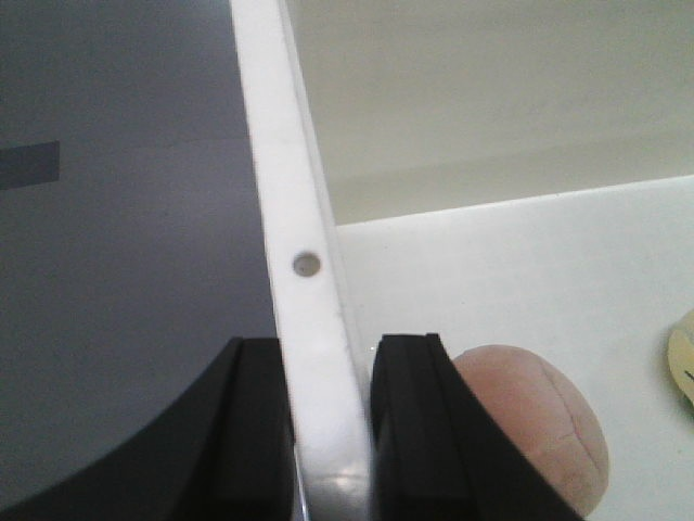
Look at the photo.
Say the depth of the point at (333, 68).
It's about 25.0 cm away.
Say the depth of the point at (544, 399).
It's about 24.3 cm away.
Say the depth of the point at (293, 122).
It's about 12.4 cm away.
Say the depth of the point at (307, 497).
It's about 9.2 cm away.
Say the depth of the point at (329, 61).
It's about 24.6 cm away.
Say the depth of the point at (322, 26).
It's about 22.7 cm away.
